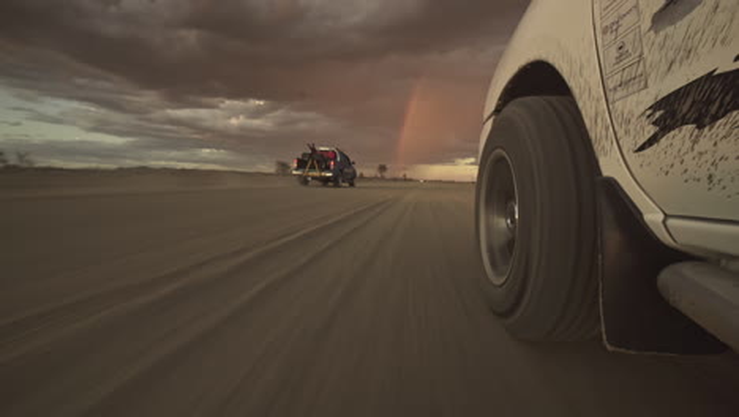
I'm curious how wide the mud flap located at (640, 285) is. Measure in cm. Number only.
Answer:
27.5
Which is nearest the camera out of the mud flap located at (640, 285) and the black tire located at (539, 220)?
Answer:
mud flap
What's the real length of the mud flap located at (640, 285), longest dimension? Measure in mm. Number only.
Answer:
526
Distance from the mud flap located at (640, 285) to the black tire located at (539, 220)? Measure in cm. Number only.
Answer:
36.0
